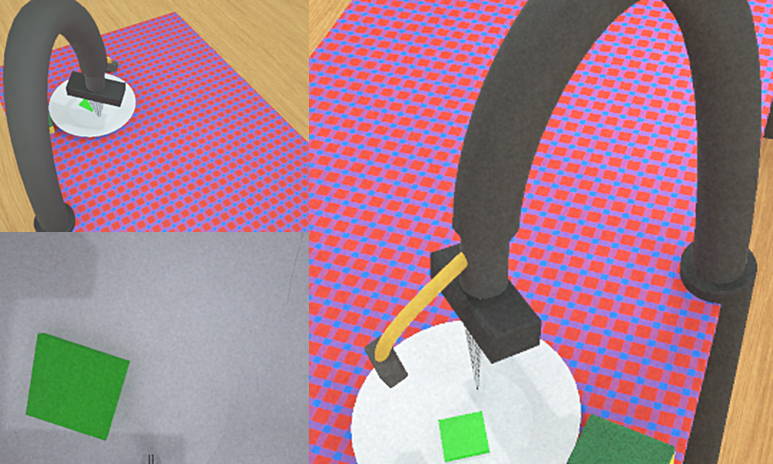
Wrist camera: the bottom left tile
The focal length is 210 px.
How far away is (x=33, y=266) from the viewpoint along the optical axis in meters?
0.10

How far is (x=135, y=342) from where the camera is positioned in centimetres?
10.6

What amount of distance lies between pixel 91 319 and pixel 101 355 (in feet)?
0.06

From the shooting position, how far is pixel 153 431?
11.5 centimetres

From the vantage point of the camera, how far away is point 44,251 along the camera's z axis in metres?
0.10

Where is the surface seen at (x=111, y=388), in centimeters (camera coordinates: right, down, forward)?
(-2.2, 2.1, 10.6)

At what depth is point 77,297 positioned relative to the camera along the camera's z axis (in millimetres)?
104

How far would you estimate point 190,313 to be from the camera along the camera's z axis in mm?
102

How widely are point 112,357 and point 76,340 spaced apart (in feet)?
0.07

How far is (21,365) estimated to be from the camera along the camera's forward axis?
11.2 centimetres

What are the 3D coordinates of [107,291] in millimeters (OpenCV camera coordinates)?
(-23, -26, 103)

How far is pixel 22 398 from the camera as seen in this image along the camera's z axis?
4.55 inches

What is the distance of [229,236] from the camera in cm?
8.5

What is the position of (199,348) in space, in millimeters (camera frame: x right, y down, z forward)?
(22, 1, 105)

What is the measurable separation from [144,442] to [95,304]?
81mm

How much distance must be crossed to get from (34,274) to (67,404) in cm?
6.7
